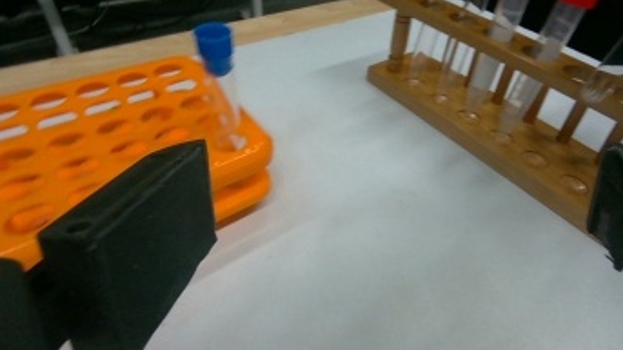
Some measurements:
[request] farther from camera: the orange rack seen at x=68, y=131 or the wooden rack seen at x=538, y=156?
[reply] wooden rack
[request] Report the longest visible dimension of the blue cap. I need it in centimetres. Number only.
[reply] 2.3
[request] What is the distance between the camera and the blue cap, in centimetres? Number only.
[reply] 17.3
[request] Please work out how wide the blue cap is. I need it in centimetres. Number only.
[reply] 1.4
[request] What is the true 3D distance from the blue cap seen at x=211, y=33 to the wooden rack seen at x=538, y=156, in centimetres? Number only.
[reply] 23.0
